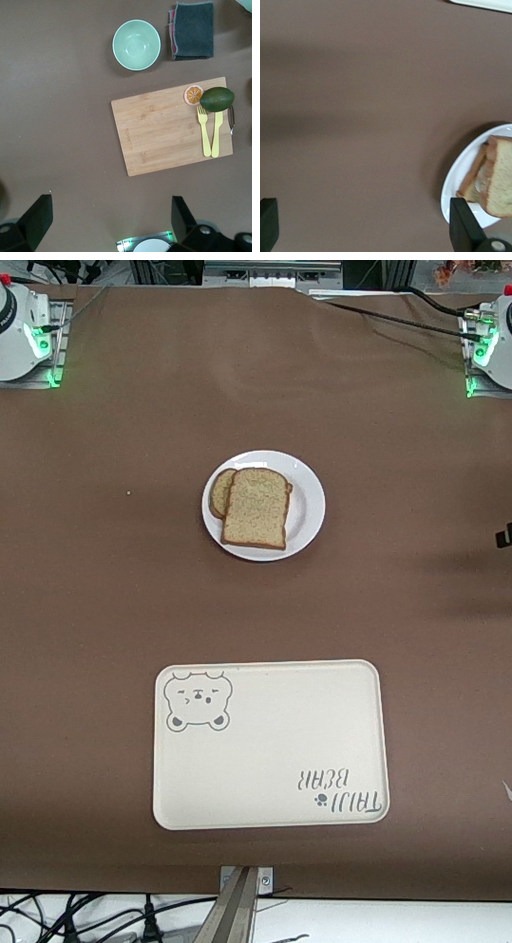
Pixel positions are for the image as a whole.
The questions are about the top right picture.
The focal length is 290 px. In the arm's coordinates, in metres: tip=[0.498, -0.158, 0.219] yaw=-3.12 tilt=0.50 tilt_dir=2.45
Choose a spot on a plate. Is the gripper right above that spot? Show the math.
Plate: pixel (454, 187)
Going straight down, the gripper lands at: (303, 80)
Offset right in the image ~ 0.236 m
Offset up in the image ~ -0.244 m
Image right, in the arm's axes = (cos(yaw), sin(yaw)) = (cos(-3.12), sin(-3.12)) = (-1.000, -0.022)
Image up, in the arm's axes = (-sin(yaw), cos(yaw)) = (0.022, -1.000)
Move = offset right * image right + offset up * image up = 0.236 * (-1.000, -0.022) + (-0.244) * (0.022, -1.000) = (-0.241, 0.239) m
New position = tip + move = (0.498, -0.158) + (-0.241, 0.239) = (0.257, 0.081) m
Distance to move = sqrt((-0.241)**2 + 0.239**2) = 0.339 m
Lined up (within 0.02 m)? 0.339 >= 0.02, so no
